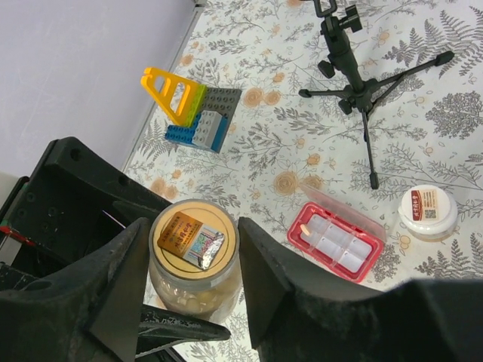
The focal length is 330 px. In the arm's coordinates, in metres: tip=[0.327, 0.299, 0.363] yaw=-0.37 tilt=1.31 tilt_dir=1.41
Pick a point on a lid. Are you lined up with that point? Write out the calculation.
Lid: at (202, 210)
Going straight down, the gripper lands at: (193, 224)
Offset right in the picture ~ 0.004 m
Offset up in the picture ~ 0.007 m
Picture right, in the arm's axes = (cos(yaw), sin(yaw)) = (cos(-0.37), sin(-0.37)) = (0.932, -0.362)
Picture up, in the arm's axes = (-sin(yaw), cos(yaw)) = (0.362, 0.932)
Move = offset right * picture right + offset up * picture up = 0.004 * (0.932, -0.362) + 0.007 * (0.362, 0.932) = (0.006, 0.005) m
Target = tip + move = (0.327, 0.299) + (0.006, 0.005) = (0.333, 0.304) m
Distance to move = sqrt(0.006**2 + 0.005**2) = 0.008 m
Lined up (within 0.02 m)? 0.008 < 0.02, so yes
